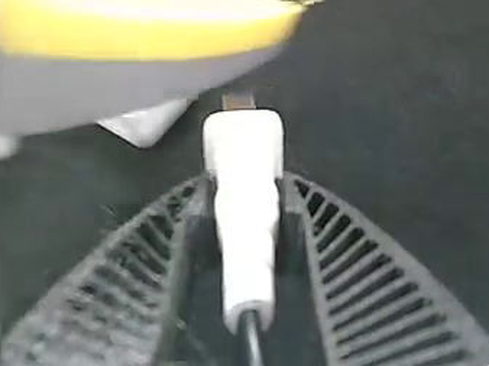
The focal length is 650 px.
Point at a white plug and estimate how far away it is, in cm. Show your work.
Location: (243, 196)
Opposite edges: (243, 109), (243, 313)
Size in the image = 313 - 109 = 204 px
True size ≈ 3.8 cm
Depth = focal length × true size / size in the image = 650 × 3.8 / 204 = 12.1 cm
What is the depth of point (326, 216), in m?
0.118
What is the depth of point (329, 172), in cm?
19.6
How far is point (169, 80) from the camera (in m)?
0.115
